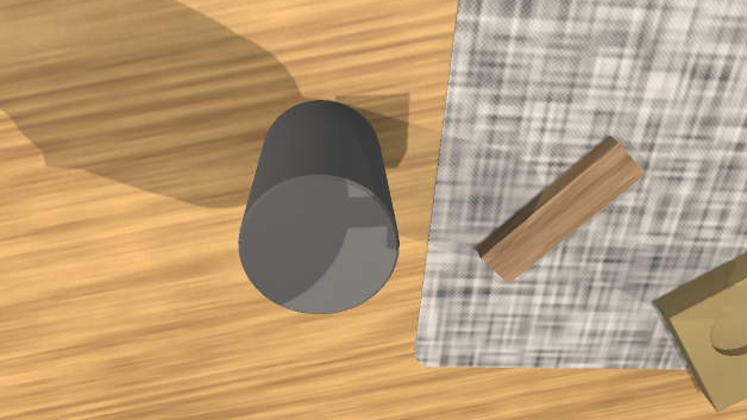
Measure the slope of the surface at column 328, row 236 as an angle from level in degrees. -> 0
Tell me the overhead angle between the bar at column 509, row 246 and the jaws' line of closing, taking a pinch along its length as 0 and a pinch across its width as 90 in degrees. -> 43
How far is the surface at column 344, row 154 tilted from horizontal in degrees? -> 90
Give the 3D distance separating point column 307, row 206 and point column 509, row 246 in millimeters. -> 126
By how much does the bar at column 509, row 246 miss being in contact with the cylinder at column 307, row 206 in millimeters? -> 59
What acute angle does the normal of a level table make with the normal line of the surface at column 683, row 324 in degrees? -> 0
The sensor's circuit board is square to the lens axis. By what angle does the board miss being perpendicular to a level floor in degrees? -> 64
